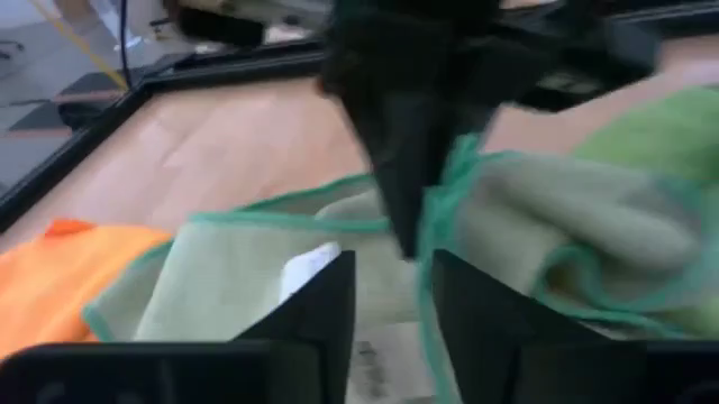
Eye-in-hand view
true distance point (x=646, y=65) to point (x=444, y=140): 7.9 centimetres
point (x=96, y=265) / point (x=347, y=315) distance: 22.5 centimetres
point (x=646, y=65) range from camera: 13.2 centimetres
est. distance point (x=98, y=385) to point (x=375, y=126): 11.4 centimetres
